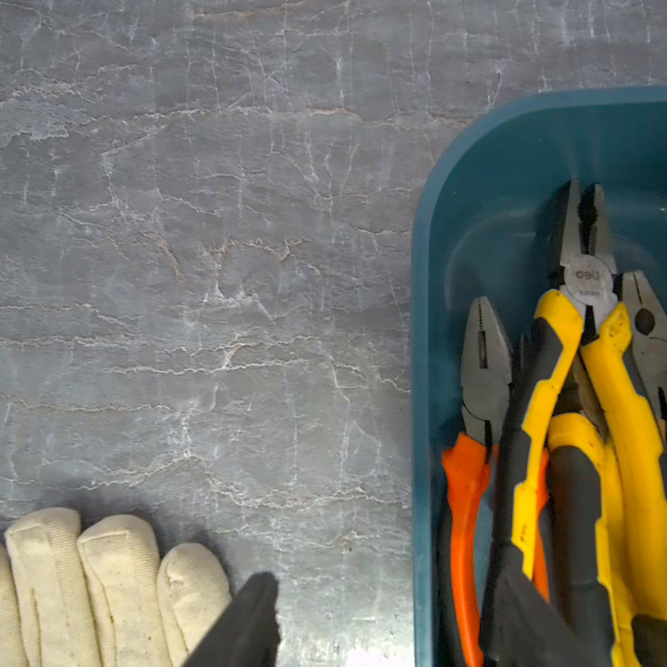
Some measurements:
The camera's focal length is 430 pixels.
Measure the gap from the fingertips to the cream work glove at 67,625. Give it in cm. ~17.9 centimetres.
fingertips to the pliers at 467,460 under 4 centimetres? No.
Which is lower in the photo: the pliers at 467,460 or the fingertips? The fingertips.
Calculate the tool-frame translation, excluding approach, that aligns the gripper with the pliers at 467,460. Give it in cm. 3.5 centimetres to the right and 2.3 centimetres down.
